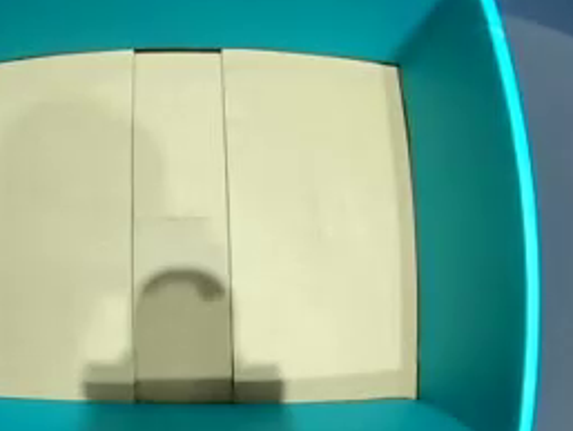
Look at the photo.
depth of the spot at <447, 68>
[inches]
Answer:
The spot at <447, 68> sits about 11.8 in away.
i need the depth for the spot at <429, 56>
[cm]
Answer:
32.3 cm, roughly.
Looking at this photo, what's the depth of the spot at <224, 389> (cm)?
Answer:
Somewhere near 31.2 cm.
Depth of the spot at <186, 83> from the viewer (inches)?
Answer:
The depth is 13.3 in.
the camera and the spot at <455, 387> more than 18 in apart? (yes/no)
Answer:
no
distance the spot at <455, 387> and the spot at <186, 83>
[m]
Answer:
Straight line: 0.285 m.
